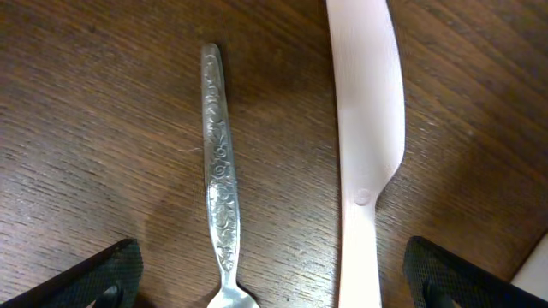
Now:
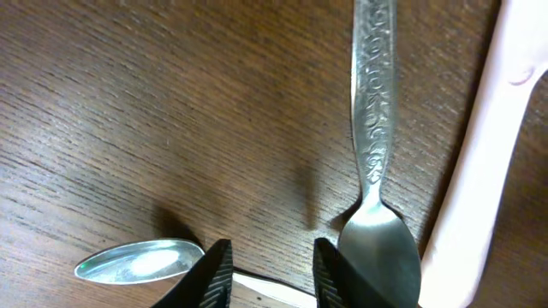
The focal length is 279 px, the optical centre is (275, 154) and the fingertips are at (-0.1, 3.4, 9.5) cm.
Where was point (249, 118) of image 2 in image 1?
[175, 239]
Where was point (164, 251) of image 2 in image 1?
out of view
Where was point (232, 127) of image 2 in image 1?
[162, 247]
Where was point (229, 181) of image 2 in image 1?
[163, 288]
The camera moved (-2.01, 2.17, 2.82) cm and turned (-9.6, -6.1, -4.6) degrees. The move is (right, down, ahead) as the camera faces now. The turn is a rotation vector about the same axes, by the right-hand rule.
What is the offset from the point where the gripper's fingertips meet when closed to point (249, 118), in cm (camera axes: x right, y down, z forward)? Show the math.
In image 1: (175, 239)
Lens distortion: small
With the camera's turn undone = (175, 239) rotated by (9.6, 6.1, 4.6) degrees = (206, 182)
Shift in y = 182 - 118 = 64 px
Pixels from centre = 182 - 154 = 28 px
Depth = (focal length * move down - pixels from centre * move ahead) / shift = (279 * 2.17 - 28 * 2.82) / 64 = (605.43 - 78.96) / 64 = 526.47 / 64 = 8.2 cm
Right of the camera = (x - centre x) * depth / focal length = (249 - 275) * 8.2 / 279 = -0.8 cm
Down from the camera = (y - centre y) * depth / focal length = (118 - 154) * 8.2 / 279 = -1.1 cm
Offset = (right, down, depth) - fingertips = (-0.8, -1.1, 8.2) - (-0.1, 3.4, 9.5) = (-0.7, -4.5, -1.3) cm
If I closed now, would that point be between the fingertips? no
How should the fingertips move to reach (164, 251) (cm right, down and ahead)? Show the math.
In image 1: out of view, so can't triangulate
Depth: about 9.7 cm
Right of the camera = (x - centre x) * depth / focal length = (164 - 275) * 9.7 / 279 = -3.9 cm
Down from the camera = (y - centre y) * depth / focal length = (251 - 154) * 9.7 / 279 = 3.4 cm
Offset = (right, down, depth) - fingertips = (-3.9, 3.4, 9.7) - (-0.1, 3.4, 9.5) = (-3.8, 0.0, 0.2) cm
If I closed now, would that point be between the fingertips? maybe
